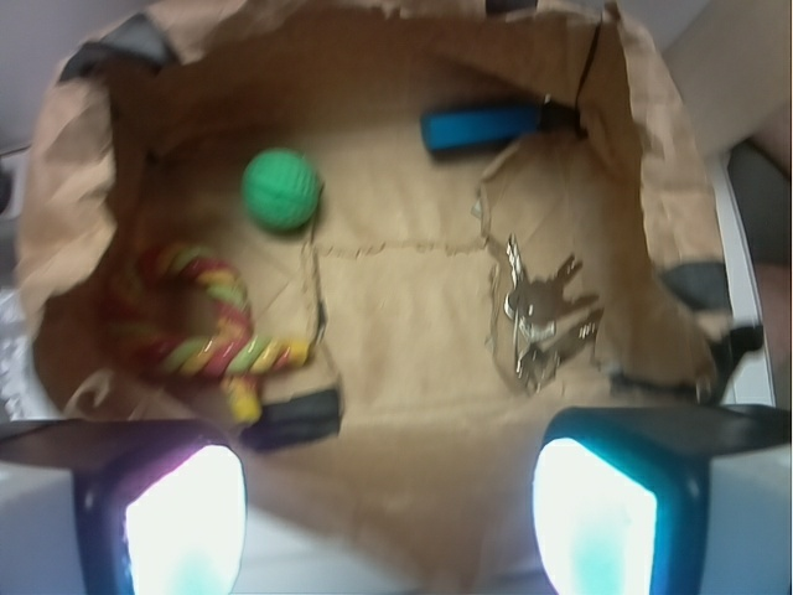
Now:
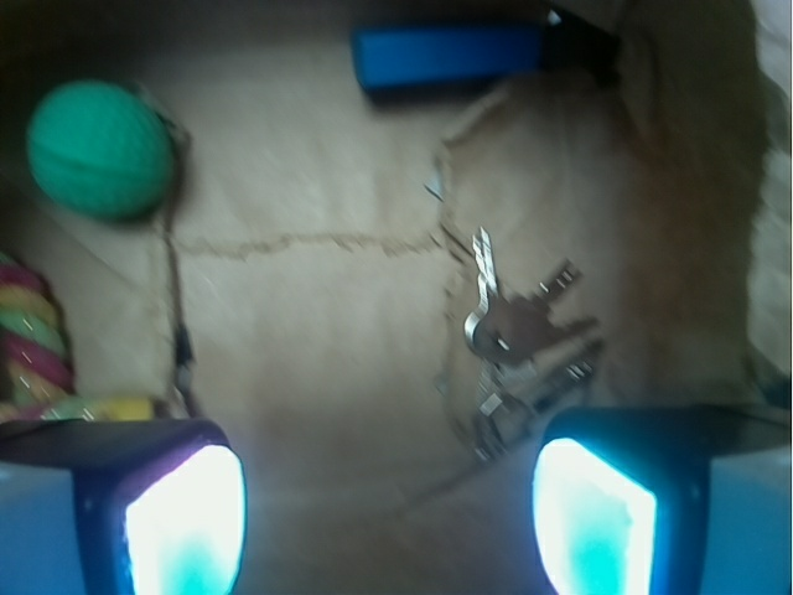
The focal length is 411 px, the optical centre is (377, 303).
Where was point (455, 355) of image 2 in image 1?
[497, 321]
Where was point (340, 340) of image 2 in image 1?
[419, 309]
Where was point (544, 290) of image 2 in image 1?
[556, 275]
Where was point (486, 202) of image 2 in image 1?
[512, 218]
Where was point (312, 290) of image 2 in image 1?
[400, 277]
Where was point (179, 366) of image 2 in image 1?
[317, 325]
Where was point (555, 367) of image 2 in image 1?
[569, 329]
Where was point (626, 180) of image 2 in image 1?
[606, 197]
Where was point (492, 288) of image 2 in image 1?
[520, 275]
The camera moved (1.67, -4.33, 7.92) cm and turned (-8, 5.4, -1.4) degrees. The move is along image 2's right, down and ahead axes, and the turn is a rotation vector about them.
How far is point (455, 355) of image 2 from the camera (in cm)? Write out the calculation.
In image 1: (497, 321)
Lens distortion: small
Corrected for the turn = (497, 321) rotated by (8, -5.4, 1.4) degrees = (456, 266)
Disparity in y = 266 - 355 = -89 px
Pixels from centre = 266 - 303 = -37 px
Depth = (focal length · move down - pixels from centre · move ahead) / disparity = (411 · (-4.33) - (-37) · 7.92) / (-89) = (-1779.63 - (-293.04)) / (-89) = -1486.59 / (-89) = 16.7 cm
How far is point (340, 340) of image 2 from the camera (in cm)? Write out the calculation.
In image 1: (419, 309)
Lens distortion: small
Corrected for the turn = (419, 309) rotated by (8, -5.4, 1.4) degrees = (381, 252)
Disparity in y = 252 - 340 = -88 px
Pixels from centre = 252 - 303 = -51 px
Depth = (focal length · move down - pixels from centre · move ahead) / disparity = (411 · (-4.33) - (-51) · 7.92) / (-88) = (-1779.63 - (-403.92)) / (-88) = -1375.71 / (-88) = 15.6 cm
